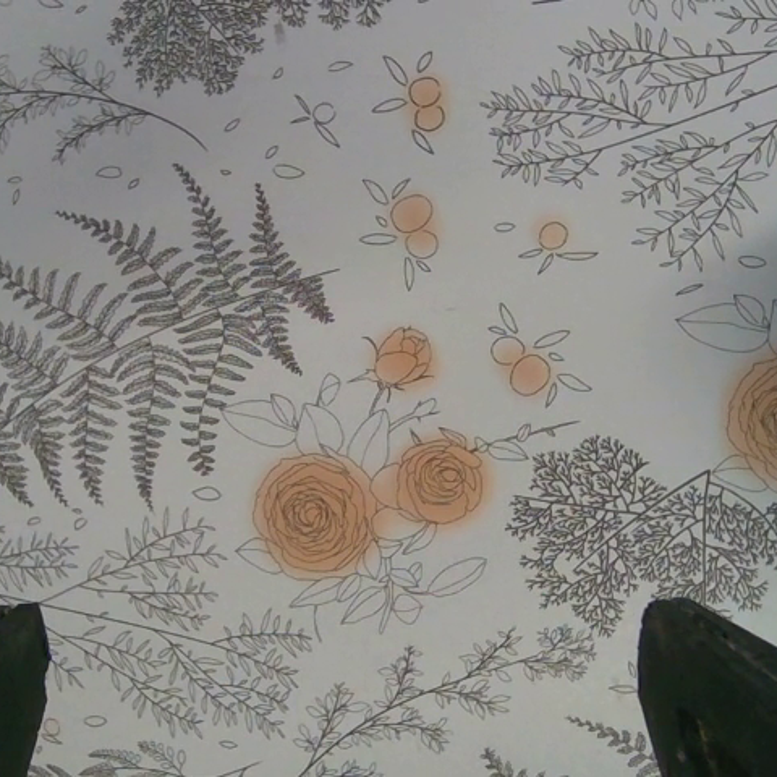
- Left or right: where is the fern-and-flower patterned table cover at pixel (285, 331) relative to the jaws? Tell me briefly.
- Left for the fern-and-flower patterned table cover at pixel (285, 331).
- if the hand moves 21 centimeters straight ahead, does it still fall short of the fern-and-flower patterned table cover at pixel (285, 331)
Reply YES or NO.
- NO.
